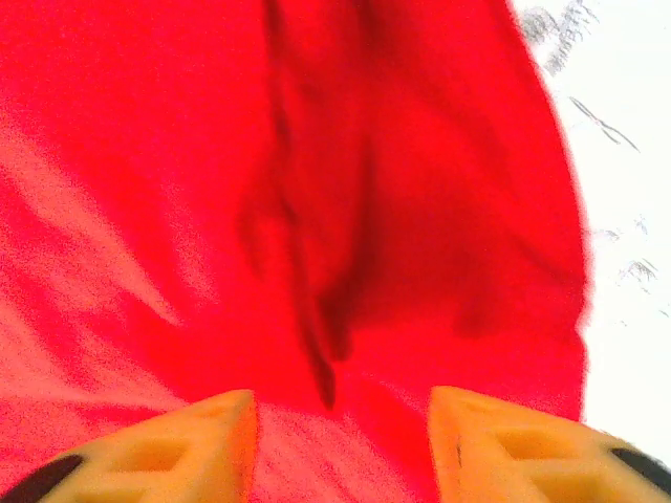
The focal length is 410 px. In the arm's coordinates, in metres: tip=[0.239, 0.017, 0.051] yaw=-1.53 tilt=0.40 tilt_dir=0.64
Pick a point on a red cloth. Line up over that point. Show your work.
Red cloth: at (276, 198)
Going straight down, the gripper lands at: (372, 343)
Offset right in the picture ≈ -0.030 m
Offset up in the picture ≈ 0.048 m
Picture right, in the arm's axes = (cos(yaw), sin(yaw)) = (cos(-1.53), sin(-1.53)) = (0.041, -0.999)
Picture up, in the arm's axes = (-sin(yaw), cos(yaw)) = (0.999, 0.041)
Move = offset right · picture right + offset up · picture up = -0.030 · (0.041, -0.999) + 0.048 · (0.999, 0.041) = (0.047, 0.032) m
Goal = tip + move = (0.239, 0.017) + (0.047, 0.032) = (0.286, 0.049) m
Length of the move = √(0.047² + 0.032²) = 0.057 m
Lined up already (within 0.02 m)? 0.057 ≥ 0.02, so no
